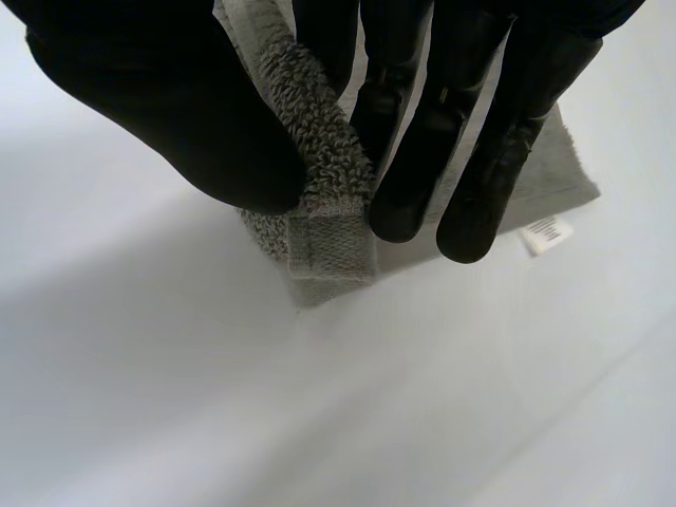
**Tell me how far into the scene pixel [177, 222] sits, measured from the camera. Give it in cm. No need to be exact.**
28 centimeters

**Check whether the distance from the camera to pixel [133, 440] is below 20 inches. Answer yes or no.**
yes

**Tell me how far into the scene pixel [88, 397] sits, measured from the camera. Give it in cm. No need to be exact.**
26 centimeters

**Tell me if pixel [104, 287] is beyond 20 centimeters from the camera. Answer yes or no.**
yes

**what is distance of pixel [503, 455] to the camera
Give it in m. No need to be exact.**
0.32 meters

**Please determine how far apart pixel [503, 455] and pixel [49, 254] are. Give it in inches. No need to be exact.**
14 inches

